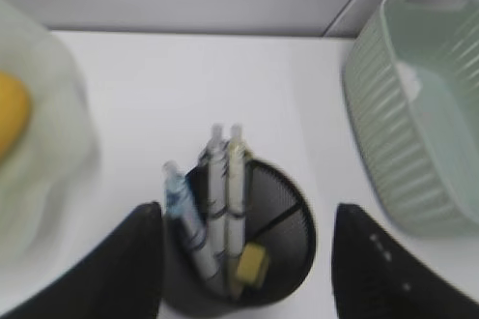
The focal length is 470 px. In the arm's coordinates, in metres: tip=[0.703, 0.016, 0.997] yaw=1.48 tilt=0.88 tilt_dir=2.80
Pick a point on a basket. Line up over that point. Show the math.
Basket: at (444, 81)
Spot straight below the gripper: (143, 307)
Error right in the picture ≈ 0.286 m
Error up in the picture ≈ 0.226 m
Picture right, in the arm's axes = (cos(yaw), sin(yaw)) = (cos(1.48), sin(1.48)) = (0.091, 0.996)
Picture up, in the arm's axes = (-sin(yaw), cos(yaw)) = (-0.996, 0.091)
Move = error right × picture right + error up × picture up = 0.286 × (0.091, 0.996) + 0.226 × (-0.996, 0.091) = (-0.199, 0.305) m
Target = tip + move = (0.703, 0.016) + (-0.199, 0.305) = (0.504, 0.321) m
Distance to move = √((-0.199)² + 0.305²) = 0.364 m
Lined up already (within 0.02 m)? 0.364 ≥ 0.02, so no
